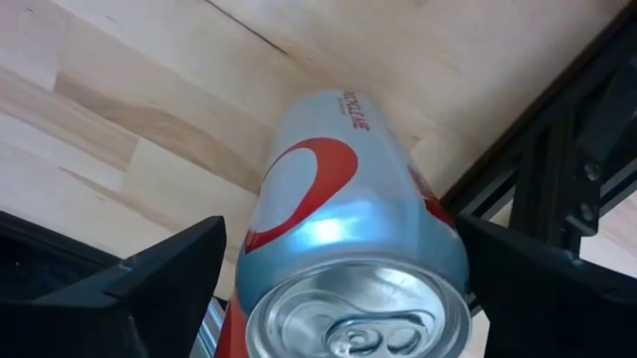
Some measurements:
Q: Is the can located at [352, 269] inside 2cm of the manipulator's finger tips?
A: no
